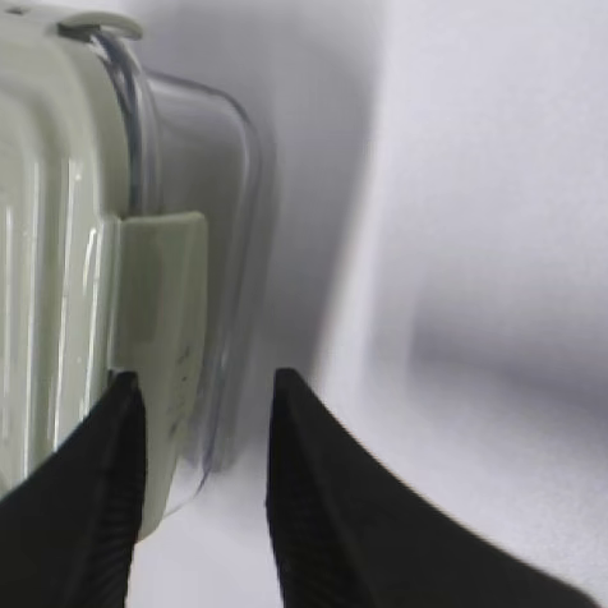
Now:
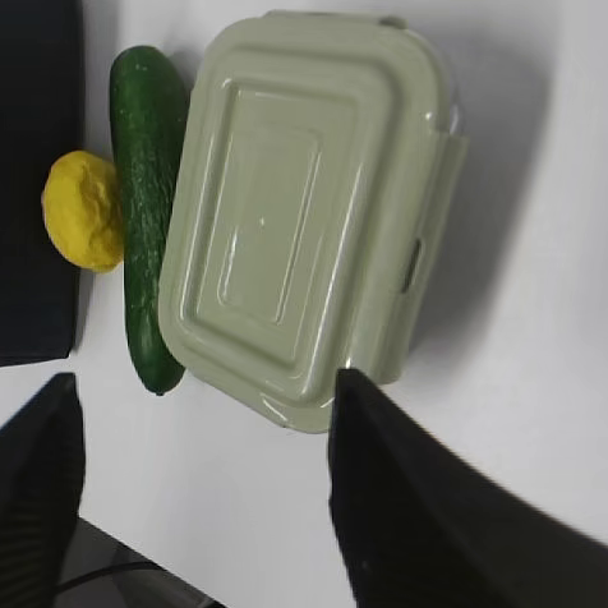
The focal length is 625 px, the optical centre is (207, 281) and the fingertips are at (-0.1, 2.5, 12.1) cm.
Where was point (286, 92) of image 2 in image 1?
out of view
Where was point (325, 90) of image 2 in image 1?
[0, 134]
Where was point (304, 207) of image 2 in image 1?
[9, 292]
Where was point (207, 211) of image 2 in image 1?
out of view
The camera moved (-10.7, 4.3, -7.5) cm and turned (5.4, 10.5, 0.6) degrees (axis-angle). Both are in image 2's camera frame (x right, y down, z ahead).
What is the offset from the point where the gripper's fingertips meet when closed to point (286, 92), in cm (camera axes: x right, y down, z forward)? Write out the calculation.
Same point in image 1: out of view, so can't triangulate
Depth ≈ 21.3 cm
Right of the camera = (x - centre x) * depth / focal length = (286 - 207) * 21.3 / 625 = 2.7 cm
Down from the camera = (y - centre y) * depth / focal length = (92 - 281) * 21.3 / 625 = -6.4 cm
From the fingertips = (right, down, depth) - fingertips = (2.7, -6.4, 21.3) - (-0.1, 2.5, 12.1) = (2.8, -8.9, 9.2) cm
Is that point where the fingertips would close? no
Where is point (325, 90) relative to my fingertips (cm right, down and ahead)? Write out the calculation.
Same point in image 1: (0, 134)
Lens distortion: small
With the camera's turn undone = (0, 134) rotated by (-5.4, -10.5, -0.6) degrees = (-133, 189)
Disparity in x = -133 - 325 = -458 px
Pixels from centre = -133 - 207 = -340 px
Depth = (focal length * move right - pixels from centre * move ahead) / disparity = (625 * (-10.7) - (-340) * (-7.5)) / (-458) = (-6687.5 - 2550) / (-458) = -9237.5 / (-458) = 20.2 cm
Right of the camera = (x - centre x) * depth / focal length = (325 - 207) * 20.2 / 625 = 3.8 cm
Down from the camera = (y - centre y) * depth / focal length = (90 - 281) * 20.2 / 625 = -6.2 cm
From the fingertips = (right, down, depth) - fingertips = (3.8, -6.2, 20.2) - (-0.1, 2.5, 12.1) = (3.9, -8.7, 8.1) cm
Is that point where the fingertips would close? no
